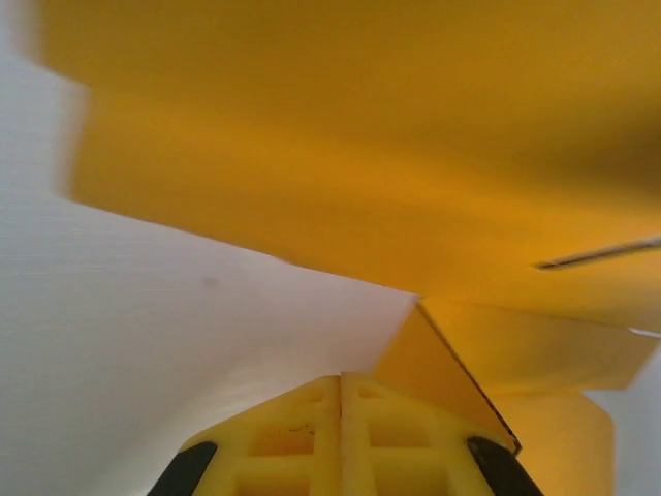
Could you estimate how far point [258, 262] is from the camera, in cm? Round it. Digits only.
11

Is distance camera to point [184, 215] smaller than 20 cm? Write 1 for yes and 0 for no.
1

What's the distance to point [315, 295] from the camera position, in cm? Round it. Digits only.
12

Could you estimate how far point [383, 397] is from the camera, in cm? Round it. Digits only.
8

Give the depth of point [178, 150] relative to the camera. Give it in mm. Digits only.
100

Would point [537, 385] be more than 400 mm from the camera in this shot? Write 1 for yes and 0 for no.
0

